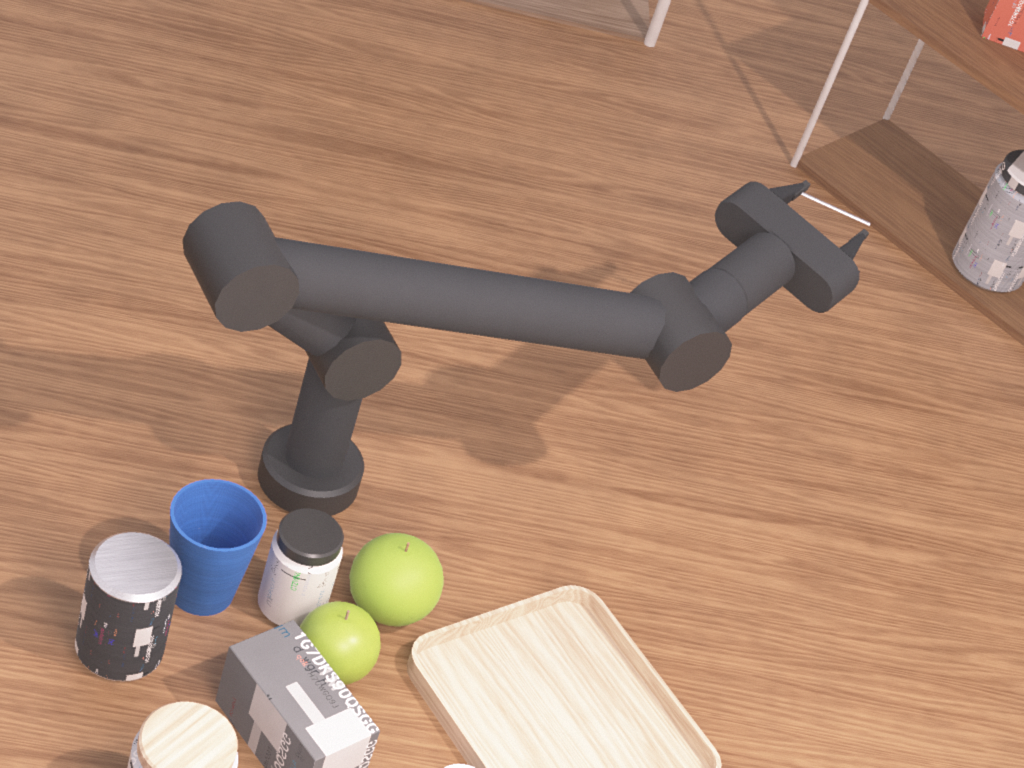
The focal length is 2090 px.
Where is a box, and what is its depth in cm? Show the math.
Location: (293, 704)
Endpoints: (248, 745), (337, 676)
Size in pixels = √((337 - 248)² + (745 - 676)²) = 113 px
Actual size ≈ 9.5 cm
Depth = focal length × actual size / size in pixels = 2090 × 9.5 / 113 = 175.7 cm
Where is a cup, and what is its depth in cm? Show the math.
Location: (214, 526)
Endpoints: (215, 613), (219, 480)
Size in pixels = √((219 - 215)² + (613 - 480)²) = 133 px
Actual size ≈ 11.5 cm
Depth = focal length × actual size / size in pixels = 2090 × 11.5 / 133 = 180.7 cm
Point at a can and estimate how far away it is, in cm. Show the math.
Location: (127, 606)
Endpoints: (113, 679), (142, 533)
Size in pixels = √((142 - 113)² + (679 - 533)²) = 149 px
Actual size ≈ 12.5 cm
Depth = focal length × actual size / size in pixels = 2090 × 12.5 / 149 = 175.3 cm
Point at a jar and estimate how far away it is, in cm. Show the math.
Location: (300, 565)
Endpoints: (287, 621), (316, 510)
Size in pixels = √((316 - 287)² + (621 - 510)²) = 115 px
Actual size ≈ 10.0 cm
Depth = focal length × actual size / size in pixels = 2090 × 10.0 / 115 = 181.7 cm
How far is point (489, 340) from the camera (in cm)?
215.4
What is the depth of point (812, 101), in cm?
264.2
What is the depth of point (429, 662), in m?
1.822
